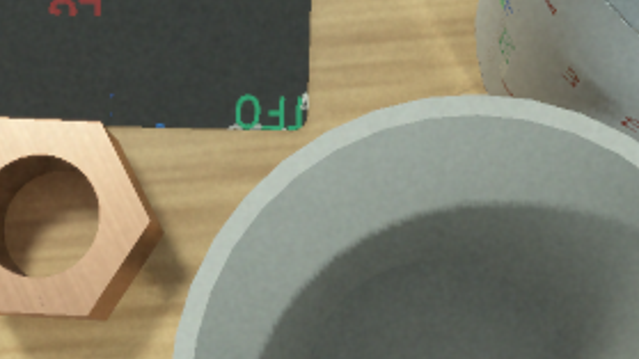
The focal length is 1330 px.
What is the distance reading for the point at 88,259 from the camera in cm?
25.9

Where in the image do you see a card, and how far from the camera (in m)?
(113, 3), 0.287 m

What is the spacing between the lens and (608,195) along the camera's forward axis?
0.674 ft

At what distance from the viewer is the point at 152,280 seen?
278mm

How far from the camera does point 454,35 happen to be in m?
0.28

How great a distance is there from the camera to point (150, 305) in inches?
10.93

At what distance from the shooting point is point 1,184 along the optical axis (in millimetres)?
269

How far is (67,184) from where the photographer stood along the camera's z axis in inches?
11.11

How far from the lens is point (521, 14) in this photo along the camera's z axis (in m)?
0.22
